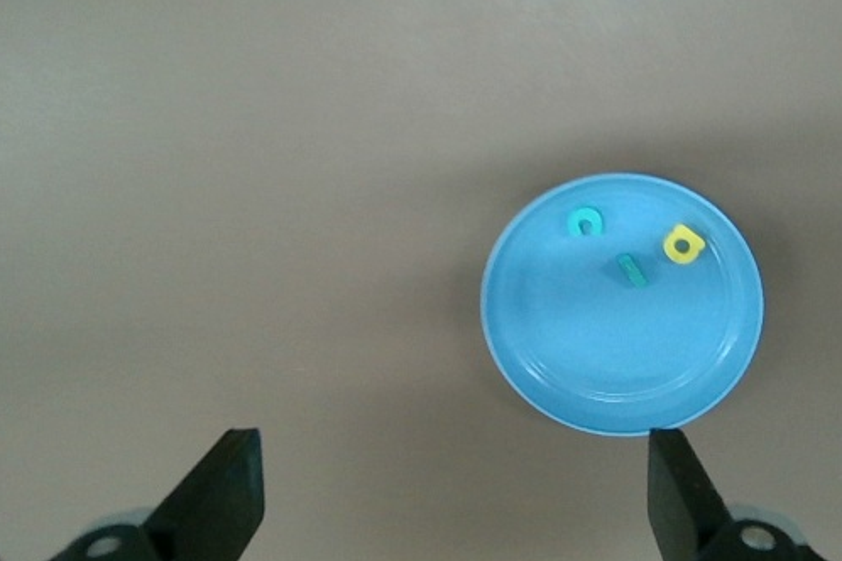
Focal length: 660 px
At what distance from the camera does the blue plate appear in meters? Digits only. 0.478
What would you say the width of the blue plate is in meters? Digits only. 0.195
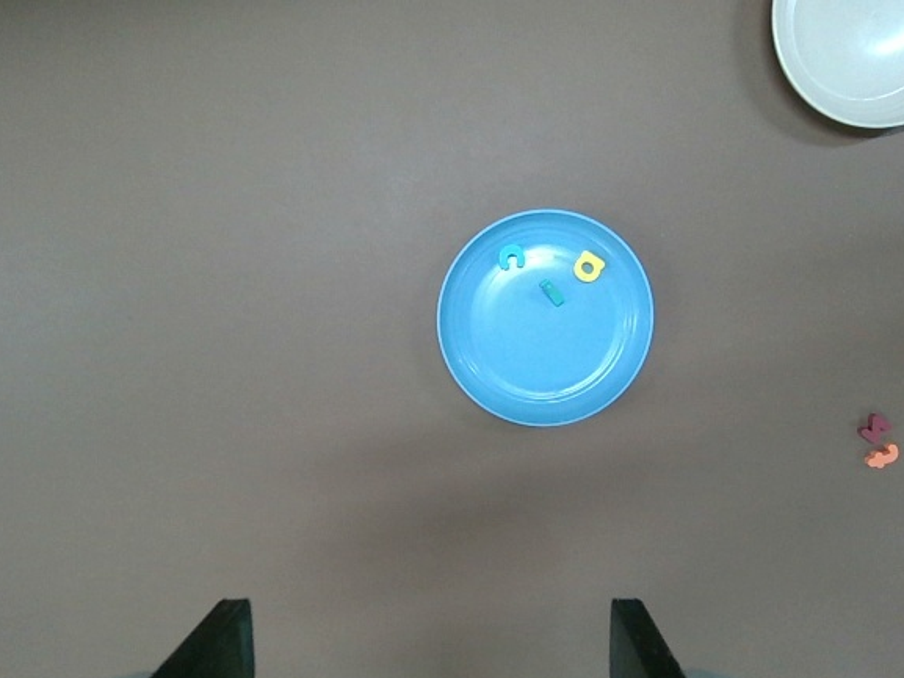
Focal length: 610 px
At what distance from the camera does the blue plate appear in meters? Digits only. 0.570
